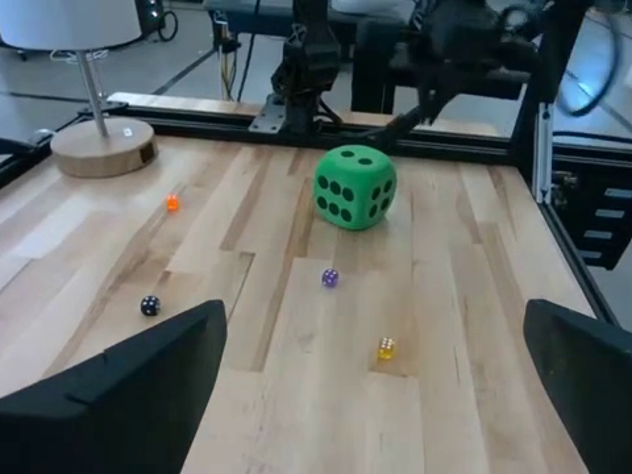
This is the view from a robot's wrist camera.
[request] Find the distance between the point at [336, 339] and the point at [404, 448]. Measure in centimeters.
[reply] 11.3
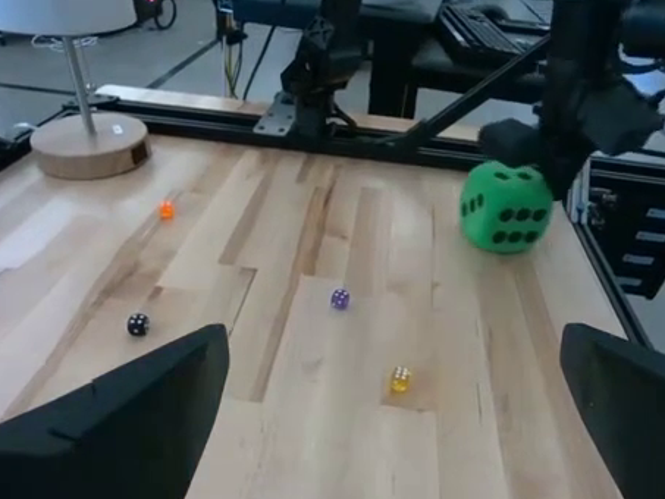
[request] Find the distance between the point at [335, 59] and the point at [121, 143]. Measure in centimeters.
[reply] 29.8
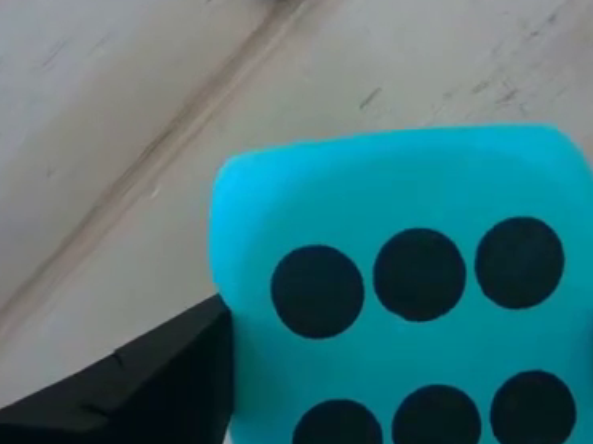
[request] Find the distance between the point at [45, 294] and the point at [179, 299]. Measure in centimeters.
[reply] 4.4
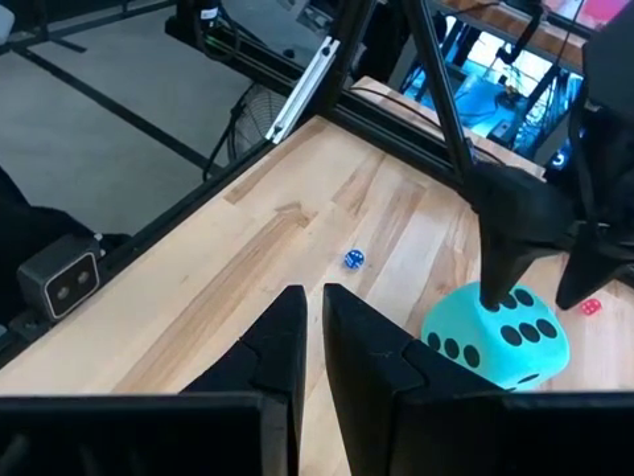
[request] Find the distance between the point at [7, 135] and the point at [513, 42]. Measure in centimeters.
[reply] 179.6
